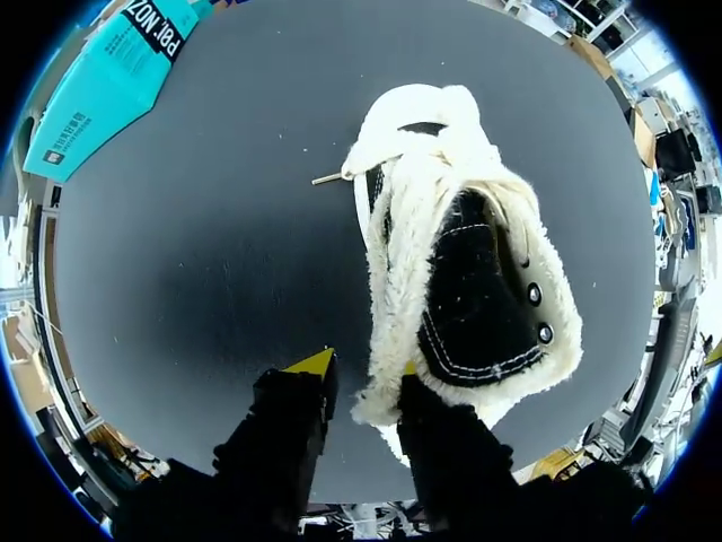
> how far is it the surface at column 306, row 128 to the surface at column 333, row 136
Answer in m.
0.023
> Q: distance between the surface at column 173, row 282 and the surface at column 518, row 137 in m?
0.335
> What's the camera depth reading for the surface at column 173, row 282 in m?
0.156
